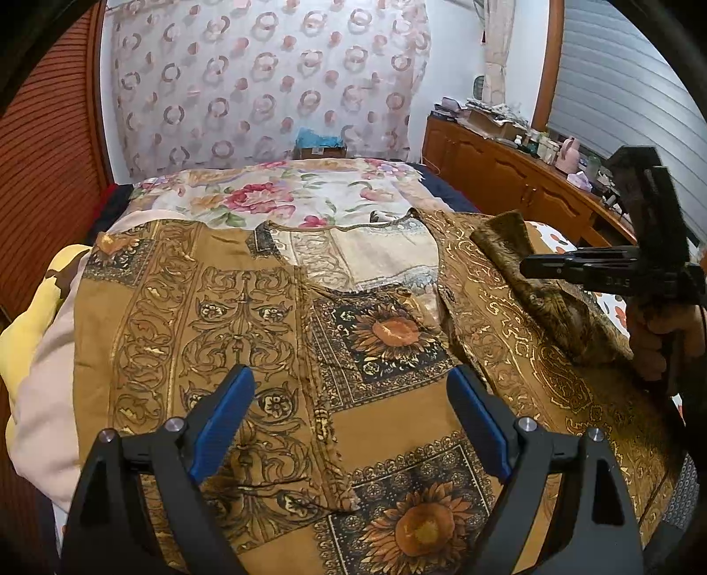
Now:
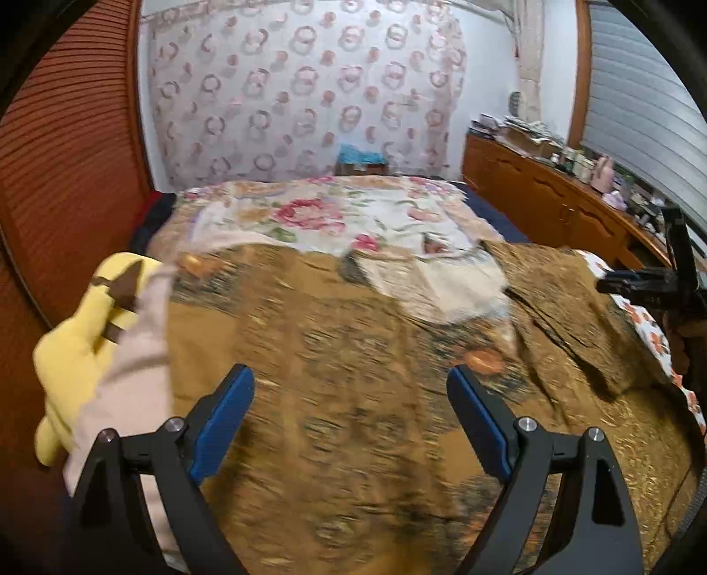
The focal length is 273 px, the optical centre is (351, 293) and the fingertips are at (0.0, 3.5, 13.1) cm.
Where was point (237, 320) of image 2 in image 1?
[134, 291]
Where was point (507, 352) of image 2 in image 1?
[426, 322]
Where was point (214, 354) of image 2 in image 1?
[110, 325]
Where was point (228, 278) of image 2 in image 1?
[133, 254]
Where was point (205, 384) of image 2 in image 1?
[101, 354]
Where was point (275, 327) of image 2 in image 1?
[173, 299]
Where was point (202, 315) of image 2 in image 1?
[105, 289]
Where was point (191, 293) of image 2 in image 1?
[100, 269]
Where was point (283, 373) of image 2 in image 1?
[172, 343]
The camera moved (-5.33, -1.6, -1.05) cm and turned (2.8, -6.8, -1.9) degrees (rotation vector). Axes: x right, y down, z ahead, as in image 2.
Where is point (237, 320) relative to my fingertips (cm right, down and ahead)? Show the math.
In image 1: (134, 291)
Lens distortion: too large to triangulate
Depth by eye ≈ 17.4 cm
Right of the camera ≈ -7.8 cm
Down from the camera ≈ 1.8 cm
Offset = (right, down, depth) - fingertips = (-7.8, 1.8, 17.4) - (0.0, 3.5, 13.1) = (-7.8, -1.7, 4.3) cm
Between the fingers? no
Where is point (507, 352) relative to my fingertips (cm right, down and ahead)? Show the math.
In image 1: (426, 322)
Lens distortion: too large to triangulate
Depth by eye ≈ 19.8 cm
Right of the camera ≈ 13.2 cm
Down from the camera ≈ 4.9 cm
Offset = (right, down, depth) - fingertips = (13.2, 4.9, 19.8) - (0.0, 3.5, 13.1) = (13.2, 1.4, 6.7) cm
Between the fingers? no
